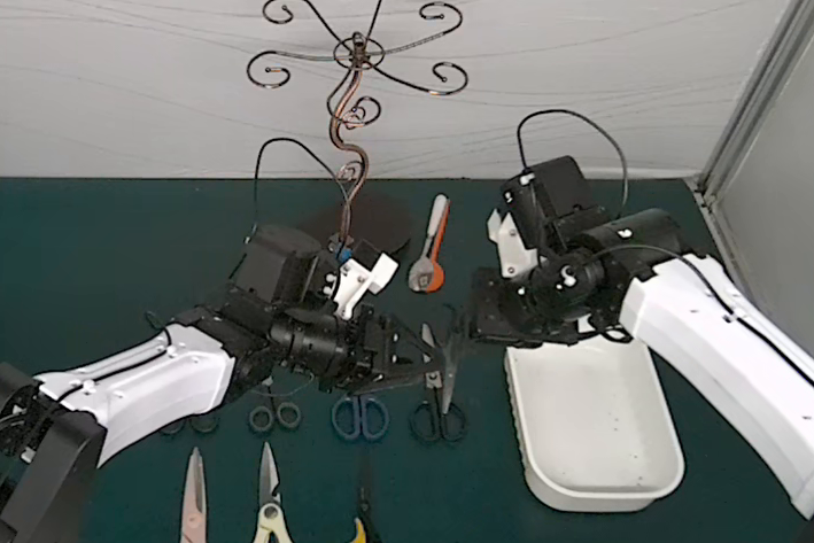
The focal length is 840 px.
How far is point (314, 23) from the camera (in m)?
0.960
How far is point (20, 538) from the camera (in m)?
0.498
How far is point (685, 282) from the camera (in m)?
0.568
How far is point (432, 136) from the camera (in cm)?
122.4
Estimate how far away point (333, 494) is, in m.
0.933
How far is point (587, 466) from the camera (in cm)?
95.3
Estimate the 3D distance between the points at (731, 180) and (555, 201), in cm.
72.4
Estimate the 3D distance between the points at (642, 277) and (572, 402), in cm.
44.1
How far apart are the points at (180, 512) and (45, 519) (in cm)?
43.6
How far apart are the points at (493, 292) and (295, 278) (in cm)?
18.2
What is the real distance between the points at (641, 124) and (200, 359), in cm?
84.0
